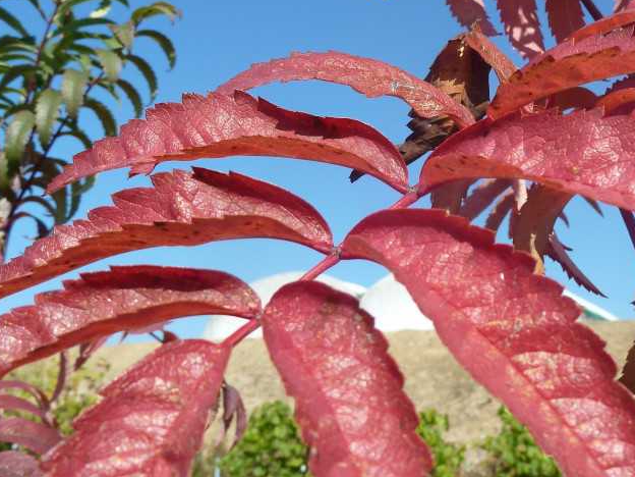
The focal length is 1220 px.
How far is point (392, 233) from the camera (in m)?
0.23
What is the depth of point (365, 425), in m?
0.21
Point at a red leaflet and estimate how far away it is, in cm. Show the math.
Position in the image: (238, 138)
Edges: (76, 156), (391, 144)
Span in pixels = sqrt((391 - 76)^2 + (156 - 144)^2) = 315 px
True span: about 6.0 cm
Depth = focal length * true span / span in pixels = 1220 * 6.0 / 315 = 23.2 cm
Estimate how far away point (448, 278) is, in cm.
22.0
